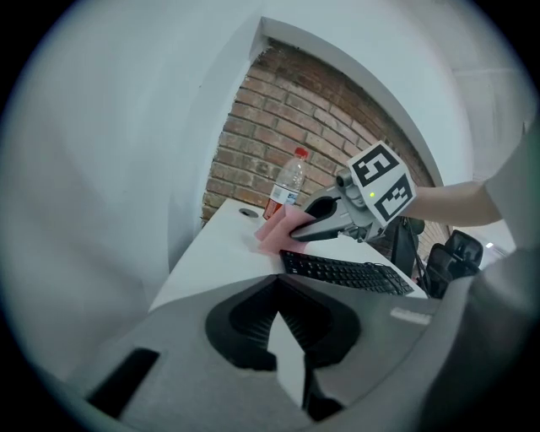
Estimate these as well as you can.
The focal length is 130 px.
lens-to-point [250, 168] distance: 46 cm
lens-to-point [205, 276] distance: 15 cm
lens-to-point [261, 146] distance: 44 cm
